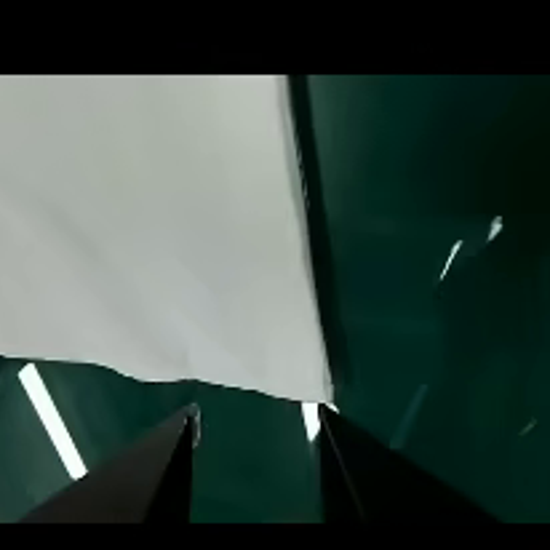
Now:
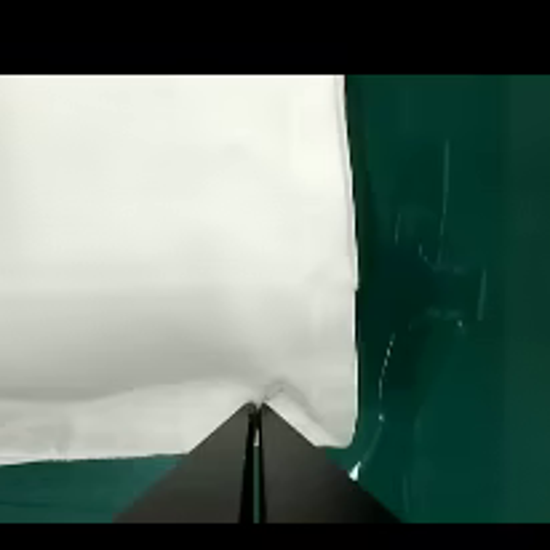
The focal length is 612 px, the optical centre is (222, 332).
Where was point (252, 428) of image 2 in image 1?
on the gripper
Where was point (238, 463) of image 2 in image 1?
on the gripper
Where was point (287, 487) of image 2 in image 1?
on the gripper
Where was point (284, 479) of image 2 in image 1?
on the gripper
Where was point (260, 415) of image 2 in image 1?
on the gripper
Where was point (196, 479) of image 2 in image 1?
on the gripper
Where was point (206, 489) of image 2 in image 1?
on the gripper
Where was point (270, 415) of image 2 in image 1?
on the gripper
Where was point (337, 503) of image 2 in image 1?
on the gripper
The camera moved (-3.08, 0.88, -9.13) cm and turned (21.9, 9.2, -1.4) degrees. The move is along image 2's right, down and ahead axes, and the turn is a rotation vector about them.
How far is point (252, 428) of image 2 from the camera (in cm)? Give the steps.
Match in image 1: it moves with the camera, so can't triangulate
Depth by eye ~ 15.0 cm
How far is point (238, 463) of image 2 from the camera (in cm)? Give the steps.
Match in image 1: it moves with the camera, so can't triangulate
Depth by eye ~ 12.7 cm
